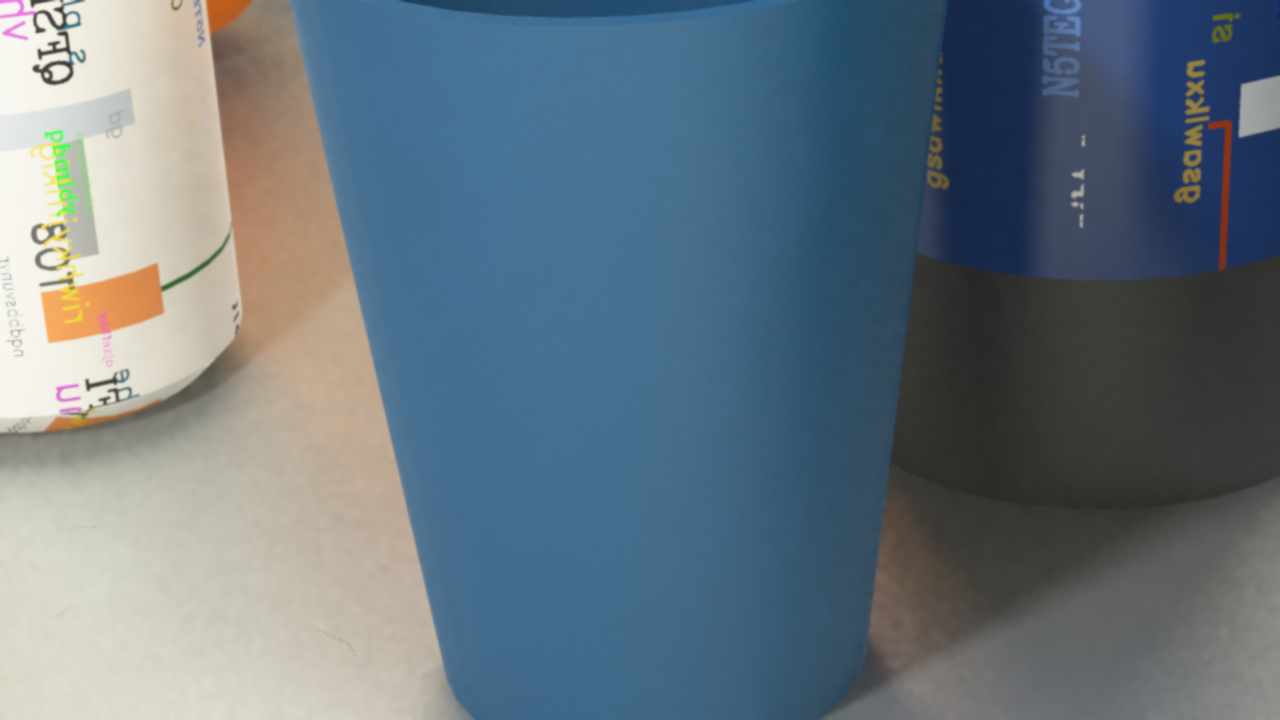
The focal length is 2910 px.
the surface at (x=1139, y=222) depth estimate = 440 millimeters
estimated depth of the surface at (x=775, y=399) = 375 millimeters
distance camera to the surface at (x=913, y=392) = 468 millimeters
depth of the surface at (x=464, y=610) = 403 millimeters
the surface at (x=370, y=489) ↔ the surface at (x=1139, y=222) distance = 133 millimeters
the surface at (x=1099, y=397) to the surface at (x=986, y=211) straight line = 35 millimeters
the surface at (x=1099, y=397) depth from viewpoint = 453 millimeters
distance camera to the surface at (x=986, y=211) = 445 millimeters
